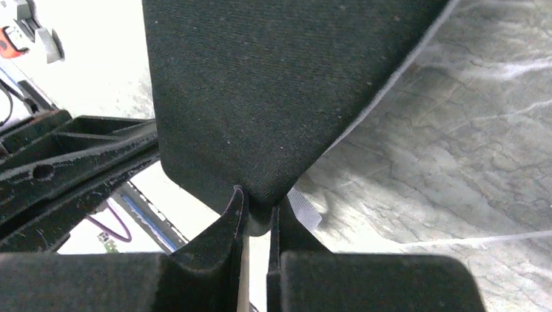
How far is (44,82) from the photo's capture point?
435mm

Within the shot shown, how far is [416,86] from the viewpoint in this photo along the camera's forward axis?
11.1 centimetres

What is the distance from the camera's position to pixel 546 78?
0.09 meters

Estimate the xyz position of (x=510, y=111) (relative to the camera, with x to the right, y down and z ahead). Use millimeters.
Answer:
(72, -14, 97)

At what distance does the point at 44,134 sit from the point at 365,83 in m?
0.20

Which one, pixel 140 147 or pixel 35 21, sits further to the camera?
pixel 35 21

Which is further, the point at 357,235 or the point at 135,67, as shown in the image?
the point at 135,67

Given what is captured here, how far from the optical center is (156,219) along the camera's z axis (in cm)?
44.0

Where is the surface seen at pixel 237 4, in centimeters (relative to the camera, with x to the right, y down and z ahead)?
(-1.2, -4.6, 9.8)

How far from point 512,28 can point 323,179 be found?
105 millimetres

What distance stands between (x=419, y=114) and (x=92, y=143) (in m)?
0.18

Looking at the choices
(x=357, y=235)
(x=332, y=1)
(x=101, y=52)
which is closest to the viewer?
(x=332, y=1)

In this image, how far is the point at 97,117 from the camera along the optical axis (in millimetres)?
216

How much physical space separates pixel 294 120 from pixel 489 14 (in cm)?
6.3

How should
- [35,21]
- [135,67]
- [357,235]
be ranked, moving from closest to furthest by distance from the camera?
[357,235] < [135,67] < [35,21]

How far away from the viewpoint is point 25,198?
160 millimetres

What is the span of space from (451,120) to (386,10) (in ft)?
0.17

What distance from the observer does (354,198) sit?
6.42 inches

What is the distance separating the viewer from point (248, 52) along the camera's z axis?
10.5cm

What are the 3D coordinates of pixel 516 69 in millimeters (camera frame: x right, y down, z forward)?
(69, -25, 90)

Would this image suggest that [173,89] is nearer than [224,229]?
No

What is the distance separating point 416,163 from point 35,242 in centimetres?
18.8

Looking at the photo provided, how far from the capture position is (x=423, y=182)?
5.17 inches
